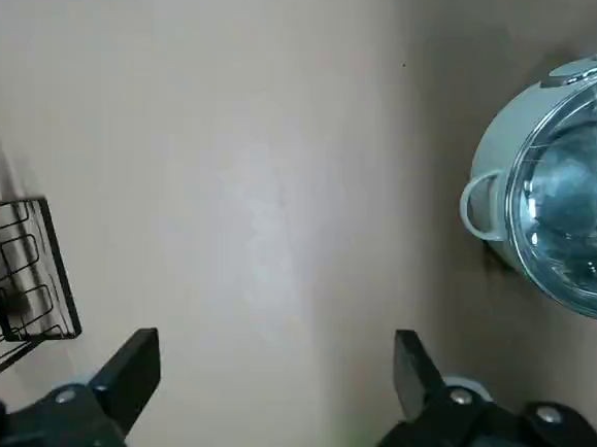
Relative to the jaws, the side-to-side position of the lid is 12 in right.
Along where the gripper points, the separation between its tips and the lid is 12 in.
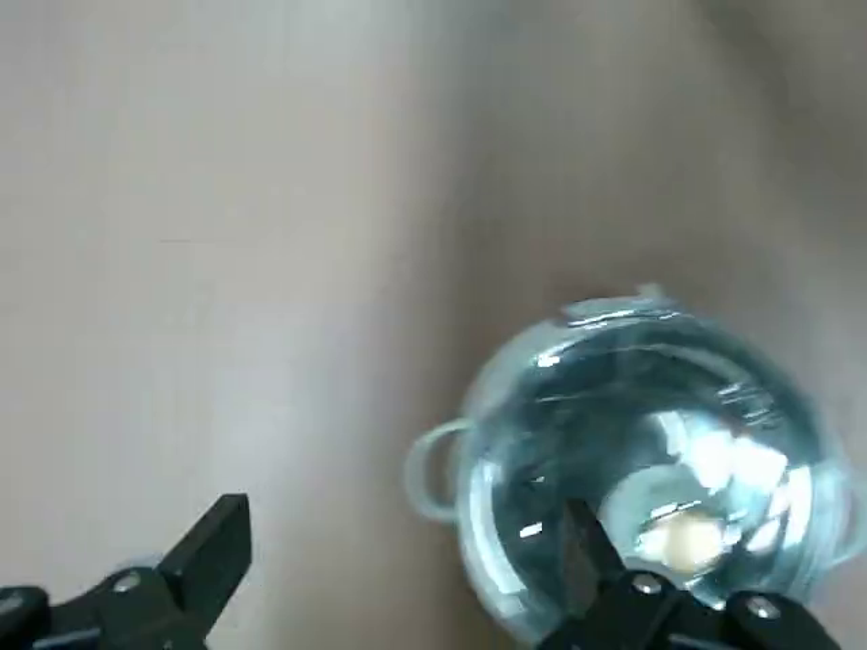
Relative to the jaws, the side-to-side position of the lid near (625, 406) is 5 in right.
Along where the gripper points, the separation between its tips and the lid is 8 in.
